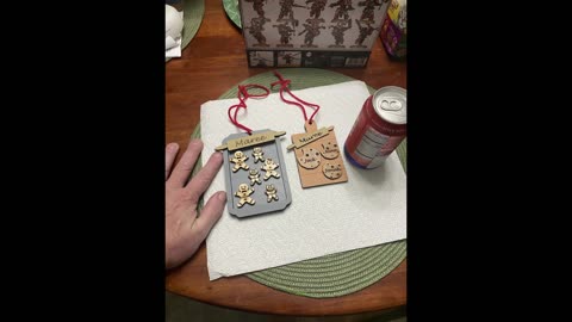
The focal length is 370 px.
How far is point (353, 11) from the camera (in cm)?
58.1
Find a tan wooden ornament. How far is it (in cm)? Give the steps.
Pixel: (318, 156)
Edge pixels: (305, 123), (329, 184)
Span in pixels = √((329 − 305)² + (184 − 123)²) = 66 px
True span ≈ 10.6 cm
Depth = focal length × true span / span in pixels = 370 × 10.6 / 66 = 59.4 cm
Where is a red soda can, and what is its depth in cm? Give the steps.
Pixel: (378, 128)
Edge pixels: (356, 166), (400, 87)
Span in pixels = √((400 − 356)² + (166 − 87)²) = 90 px
True span ≈ 11.7 cm
Depth = focal length × true span / span in pixels = 370 × 11.7 / 90 = 48.1 cm
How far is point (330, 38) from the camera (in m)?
0.634
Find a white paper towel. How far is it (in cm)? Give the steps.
Pixel: (312, 205)
Edge pixels: (212, 229), (398, 160)
Span in pixels = √((398 − 212)² + (229 − 160)²) = 198 px
True span ≈ 30.2 cm
Depth = focal length × true span / span in pixels = 370 × 30.2 / 198 = 56.4 cm
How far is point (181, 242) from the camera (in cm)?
51.4
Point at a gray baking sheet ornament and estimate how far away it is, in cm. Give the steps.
Pixel: (255, 173)
Edge pixels: (253, 131), (260, 214)
Span in pixels = √((260 − 253)² + (214 − 131)²) = 83 px
True span ≈ 13.1 cm
Depth = focal length × true span / span in pixels = 370 × 13.1 / 83 = 58.4 cm
